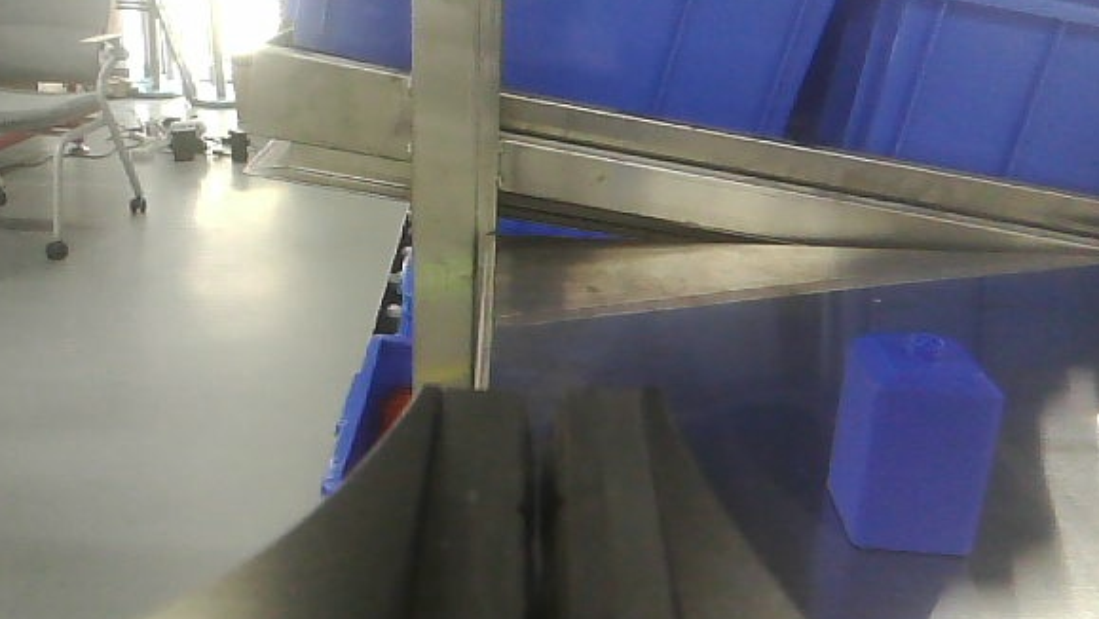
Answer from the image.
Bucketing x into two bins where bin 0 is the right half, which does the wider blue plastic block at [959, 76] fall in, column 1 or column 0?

Column 0.

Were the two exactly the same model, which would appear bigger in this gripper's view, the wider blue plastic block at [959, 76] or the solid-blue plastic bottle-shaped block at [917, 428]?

The solid-blue plastic bottle-shaped block.

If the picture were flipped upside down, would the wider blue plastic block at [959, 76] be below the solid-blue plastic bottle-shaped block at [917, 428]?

Yes.

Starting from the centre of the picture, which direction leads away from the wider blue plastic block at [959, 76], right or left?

Left.

